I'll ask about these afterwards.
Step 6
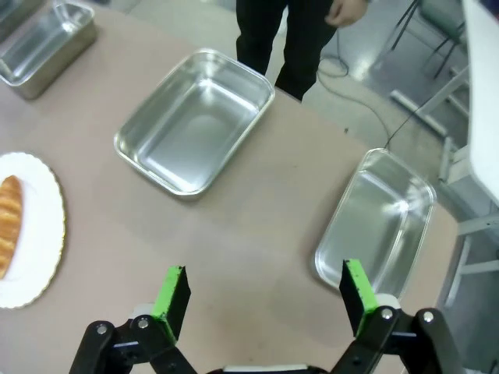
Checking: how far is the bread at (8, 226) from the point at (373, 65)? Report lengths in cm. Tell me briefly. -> That's roughly 207.9 cm.
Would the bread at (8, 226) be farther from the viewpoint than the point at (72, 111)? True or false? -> False.
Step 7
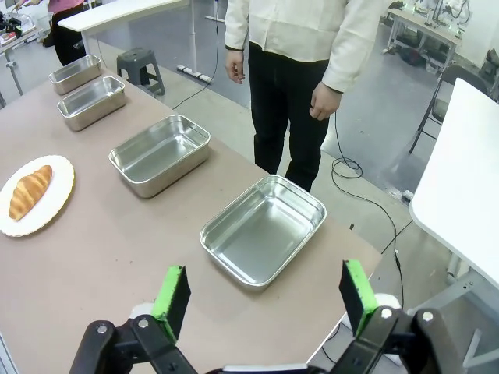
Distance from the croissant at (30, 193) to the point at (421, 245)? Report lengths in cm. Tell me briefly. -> About 187.3 cm apart.
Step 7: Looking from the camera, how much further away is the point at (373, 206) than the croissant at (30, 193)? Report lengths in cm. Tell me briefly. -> The point at (373, 206) sits 121.8 cm further back.
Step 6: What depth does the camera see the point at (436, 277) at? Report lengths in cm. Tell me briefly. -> I'd say 35.9 cm.
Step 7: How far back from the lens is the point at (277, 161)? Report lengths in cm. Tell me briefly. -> That's 146.1 cm.
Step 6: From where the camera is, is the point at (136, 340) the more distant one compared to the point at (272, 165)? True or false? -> False.
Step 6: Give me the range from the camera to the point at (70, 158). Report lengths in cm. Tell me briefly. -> Somewhere near 33.4 cm.
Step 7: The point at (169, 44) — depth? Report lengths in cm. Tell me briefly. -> 305.2 cm from the camera.
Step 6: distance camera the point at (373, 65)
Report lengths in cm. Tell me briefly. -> 169.6 cm from the camera.
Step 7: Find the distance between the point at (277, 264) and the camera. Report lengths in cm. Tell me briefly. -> 43.5 cm.
